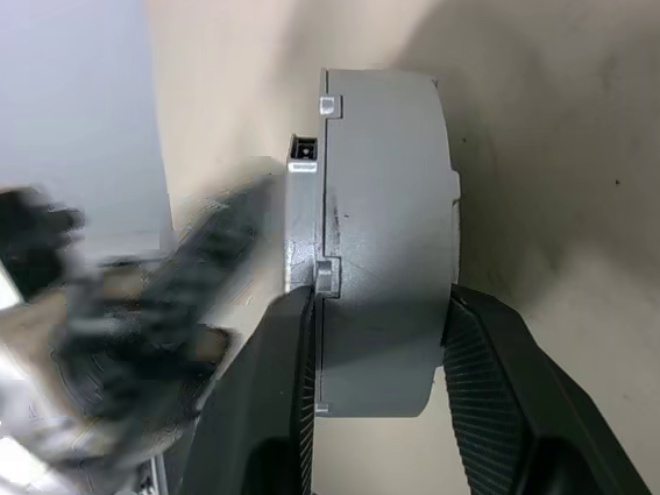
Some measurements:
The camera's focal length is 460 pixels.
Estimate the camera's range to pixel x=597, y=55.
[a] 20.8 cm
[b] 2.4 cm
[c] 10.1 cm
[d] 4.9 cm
[c] 10.1 cm
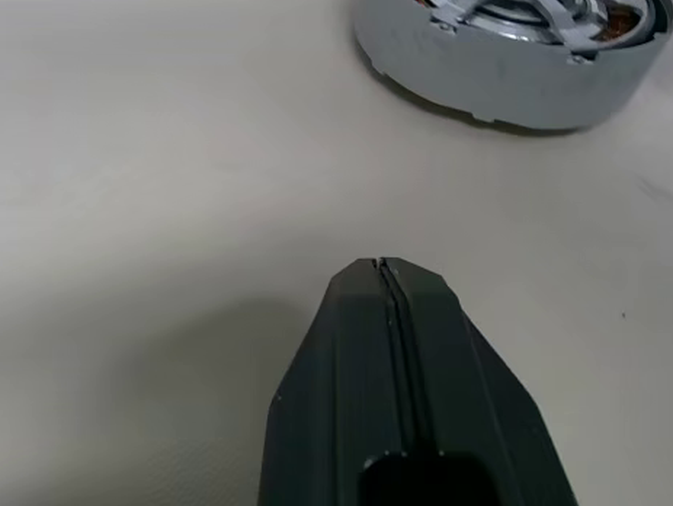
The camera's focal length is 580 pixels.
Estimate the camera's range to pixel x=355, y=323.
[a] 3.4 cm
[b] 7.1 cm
[b] 7.1 cm
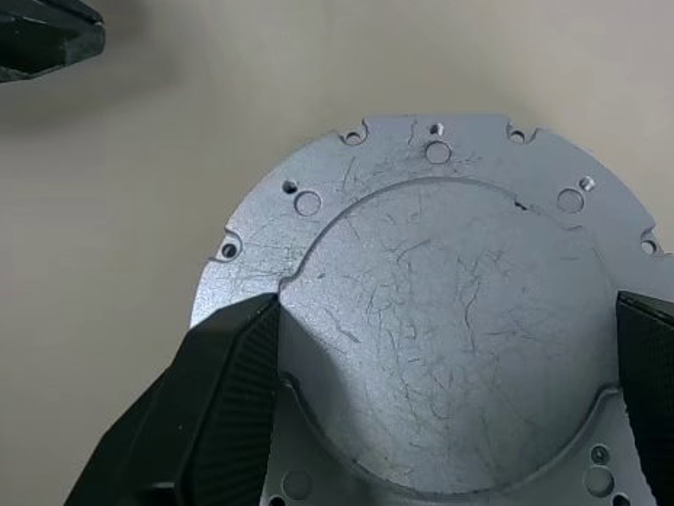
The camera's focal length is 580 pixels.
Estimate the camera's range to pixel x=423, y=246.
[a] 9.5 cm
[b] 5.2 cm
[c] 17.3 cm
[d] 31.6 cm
[a] 9.5 cm
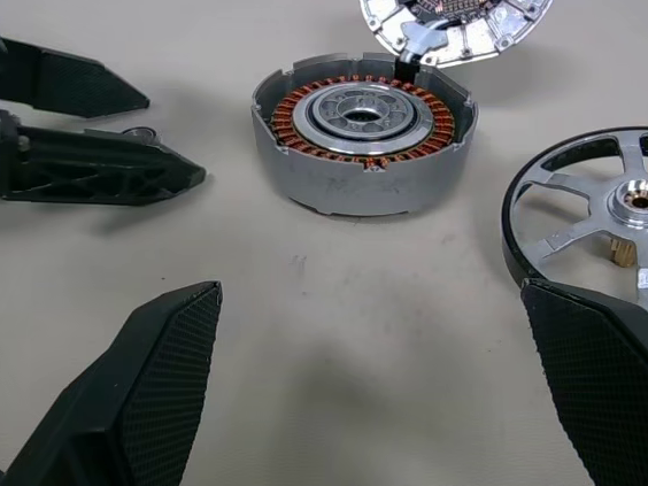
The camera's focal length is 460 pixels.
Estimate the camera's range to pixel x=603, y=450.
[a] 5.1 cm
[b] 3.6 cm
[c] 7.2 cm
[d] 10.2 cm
[c] 7.2 cm
